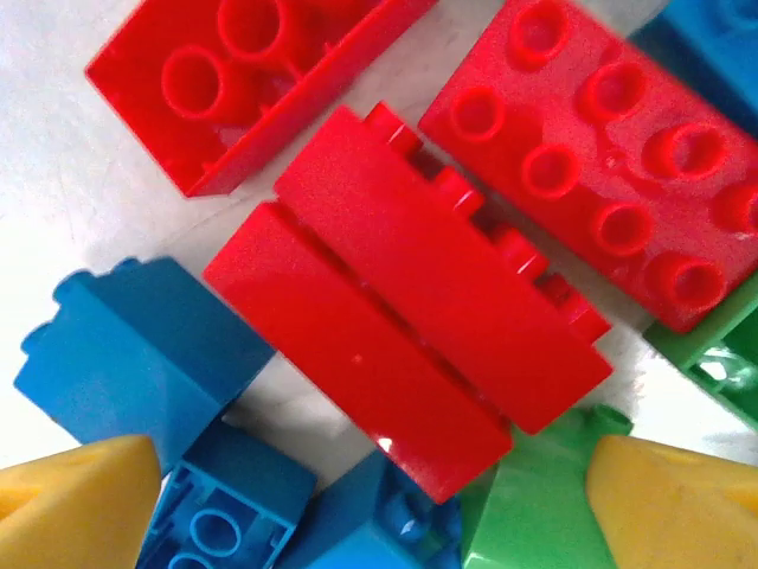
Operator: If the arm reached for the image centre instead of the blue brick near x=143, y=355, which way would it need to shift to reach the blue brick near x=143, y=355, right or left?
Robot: Left
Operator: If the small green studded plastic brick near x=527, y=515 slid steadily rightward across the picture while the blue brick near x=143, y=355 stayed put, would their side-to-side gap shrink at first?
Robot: No
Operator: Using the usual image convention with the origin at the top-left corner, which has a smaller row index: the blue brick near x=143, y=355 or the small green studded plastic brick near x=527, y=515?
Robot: The blue brick
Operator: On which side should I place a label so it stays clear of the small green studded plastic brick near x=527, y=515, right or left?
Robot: Left
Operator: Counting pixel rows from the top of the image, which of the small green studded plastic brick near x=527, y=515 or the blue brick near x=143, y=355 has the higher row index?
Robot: The small green studded plastic brick
